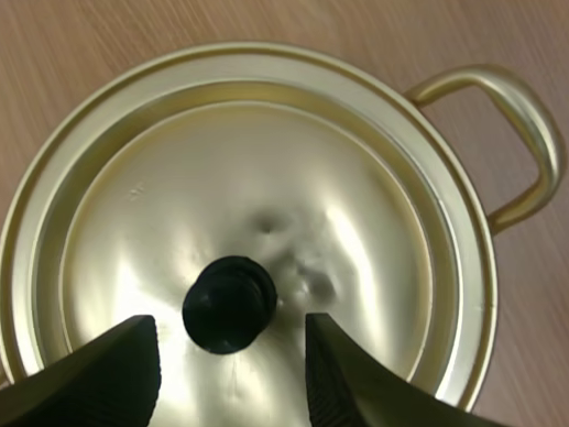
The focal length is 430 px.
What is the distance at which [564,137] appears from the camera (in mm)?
212

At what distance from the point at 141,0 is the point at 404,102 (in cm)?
15.4

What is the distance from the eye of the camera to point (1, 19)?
0.220 m

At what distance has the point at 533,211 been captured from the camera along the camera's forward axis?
0.210m

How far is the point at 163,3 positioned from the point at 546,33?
0.192 m

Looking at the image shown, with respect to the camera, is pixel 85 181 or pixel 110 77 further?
pixel 110 77

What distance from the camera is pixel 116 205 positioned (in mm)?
154

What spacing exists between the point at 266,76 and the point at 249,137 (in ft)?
0.070

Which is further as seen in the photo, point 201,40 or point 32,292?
point 201,40

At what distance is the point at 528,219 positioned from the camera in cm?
21.0

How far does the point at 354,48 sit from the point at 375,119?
0.284 feet

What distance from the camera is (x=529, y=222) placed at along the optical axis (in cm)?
21.0

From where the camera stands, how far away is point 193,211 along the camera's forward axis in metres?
0.152

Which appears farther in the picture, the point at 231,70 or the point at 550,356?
the point at 550,356

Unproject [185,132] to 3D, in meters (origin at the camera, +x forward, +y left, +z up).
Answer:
(0.155, 0.036, 0.029)

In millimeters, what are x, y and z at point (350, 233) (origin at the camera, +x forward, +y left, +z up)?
(148, -23, -7)

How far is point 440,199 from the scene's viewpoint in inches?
5.60

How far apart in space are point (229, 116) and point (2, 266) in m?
0.098

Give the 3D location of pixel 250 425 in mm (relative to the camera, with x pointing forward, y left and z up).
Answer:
(146, 12, -73)

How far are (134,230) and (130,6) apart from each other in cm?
13.3

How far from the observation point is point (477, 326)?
0.143m
